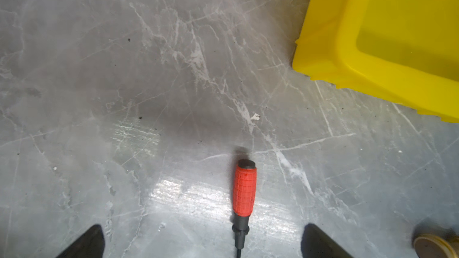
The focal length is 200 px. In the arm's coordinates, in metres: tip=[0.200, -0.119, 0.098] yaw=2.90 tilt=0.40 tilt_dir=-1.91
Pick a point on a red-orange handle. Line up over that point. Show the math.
Red-orange handle: pixel (245, 178)
Where the gripper would land: (200, 173)
Gap right in the picture: about 0.036 m
Gap up in the picture: about 0.002 m
Picture right, in the arm's axes = (cos(yaw), sin(yaw)) = (cos(2.90), sin(2.90)) = (-0.971, 0.239)
Picture up, in the arm's axes = (-sin(yaw), cos(yaw)) = (-0.239, -0.971)
Move = gap right * picture right + gap up * picture up = 0.036 * (-0.971, 0.239) + 0.002 * (-0.239, -0.971) = (-0.035, 0.007) m
New position = tip + move = (0.200, -0.119) + (-0.035, 0.007) = (0.165, -0.112) m
Length of the move = sqrt((-0.035)^2 + 0.007^2) = 0.036 m
Lined up already (within 0.02 m)? 0.036 >= 0.02, so no
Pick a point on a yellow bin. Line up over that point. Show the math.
Yellow bin: pixel (400, 38)
Where the gripper would land: (200, 173)
Gap right in the picture: about 0.175 m
Gap up in the picture: about 0.111 m
Picture right, in the arm's axes = (cos(yaw), sin(yaw)) = (cos(2.90), sin(2.90)) = (-0.971, 0.239)
Picture up, in the arm's axes = (-sin(yaw), cos(yaw)) = (-0.239, -0.971)
Move = gap right * picture right + gap up * picture up = 0.175 * (-0.971, 0.239) + 0.111 * (-0.239, -0.971) = (-0.196, -0.066) m
New position = tip + move = (0.200, -0.119) + (-0.196, -0.066) = (0.004, -0.185) m
Length of the move = sqrt((-0.196)^2 + (-0.066)^2) = 0.207 m
Lined up already (within 0.02 m)? 0.207 >= 0.02, so no
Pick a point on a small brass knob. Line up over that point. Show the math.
Small brass knob: pixel (440, 253)
Where the gripper would land: (200, 173)
Gap right in the picture: about 0.206 m
Gap up in the picture: about -0.062 m
Picture right, in the arm's axes = (cos(yaw), sin(yaw)) = (cos(2.90), sin(2.90)) = (-0.971, 0.239)
Picture up, in the arm's axes = (-sin(yaw), cos(yaw)) = (-0.239, -0.971)
Move = gap right * picture right + gap up * picture up = 0.206 * (-0.971, 0.239) + (-0.062) * (-0.239, -0.971) = (-0.185, 0.109) m
New position = tip + move = (0.200, -0.119) + (-0.185, 0.109) = (0.015, -0.010) m
Length of the move = sqrt((-0.185)^2 + 0.109^2) = 0.215 m
Lined up already (within 0.02 m)? 0.215 >= 0.02, so no
